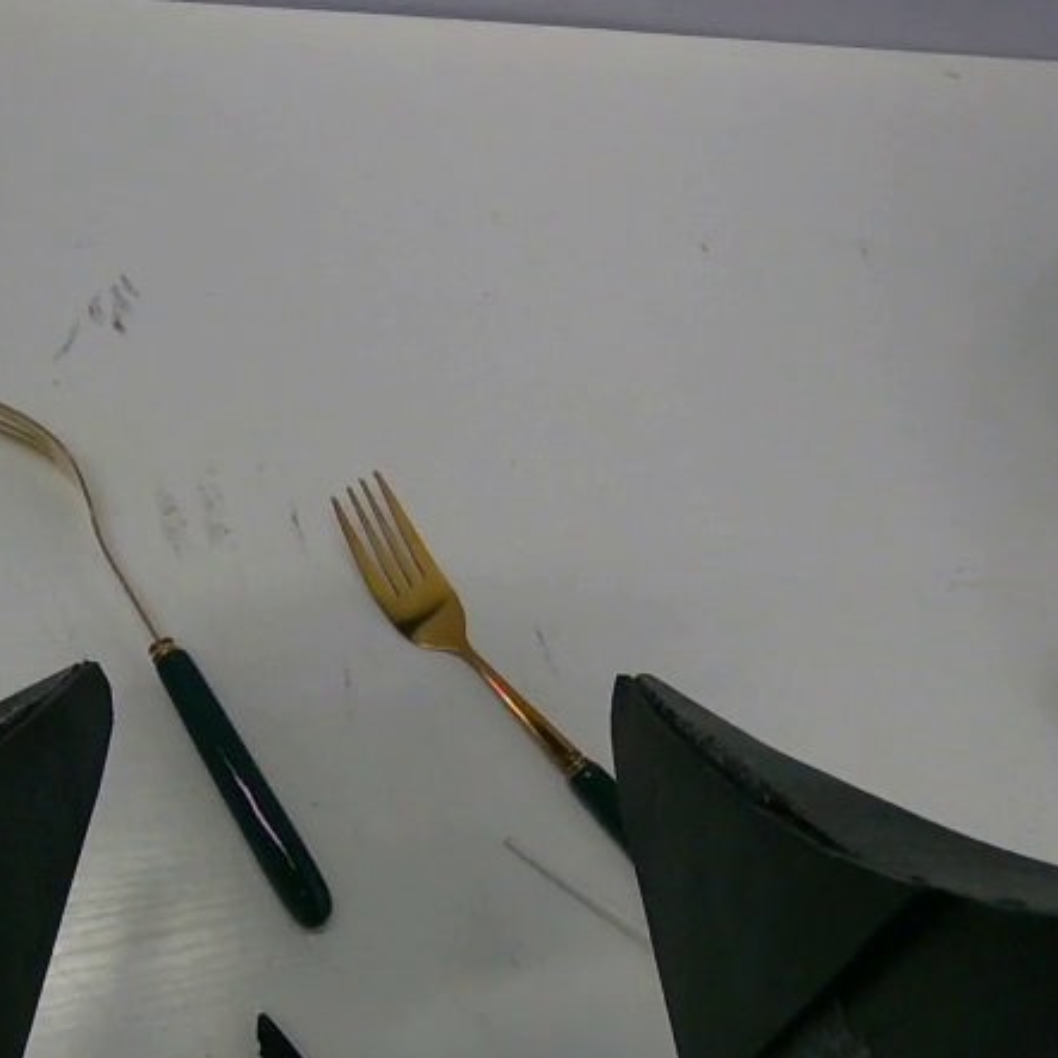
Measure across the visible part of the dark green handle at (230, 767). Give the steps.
Actual span ≈ 8.8 cm
Endpoints: (157, 643), (322, 923)
Span in pixels = √((322 - 157)² + (923 - 643)²) = 325 px
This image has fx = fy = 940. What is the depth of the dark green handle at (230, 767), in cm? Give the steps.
Distance = focal length · actual span / span in pixels = 940 · 8.8 / 325 = 25.5 cm
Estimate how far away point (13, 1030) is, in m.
0.12
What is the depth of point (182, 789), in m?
0.26
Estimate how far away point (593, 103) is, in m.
0.42
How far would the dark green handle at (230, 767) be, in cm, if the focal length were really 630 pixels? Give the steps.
Distance = focal length · actual span / span in pixels = 630 · 8.8 / 325 = 17.1 cm
